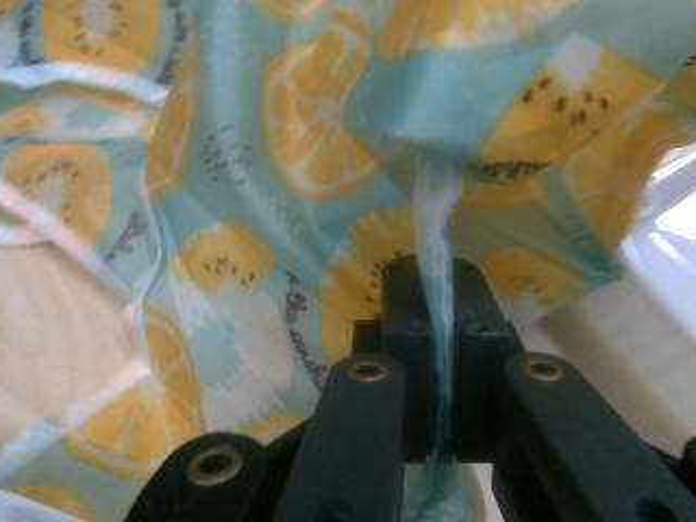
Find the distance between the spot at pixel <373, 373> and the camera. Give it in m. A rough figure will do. 0.07
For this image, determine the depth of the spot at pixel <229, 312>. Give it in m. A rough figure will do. 0.14
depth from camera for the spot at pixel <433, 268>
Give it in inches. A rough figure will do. 3
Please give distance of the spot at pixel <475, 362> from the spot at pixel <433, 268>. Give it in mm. 19
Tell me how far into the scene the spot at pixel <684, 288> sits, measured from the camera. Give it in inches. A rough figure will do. 7
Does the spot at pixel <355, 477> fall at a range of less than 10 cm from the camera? yes
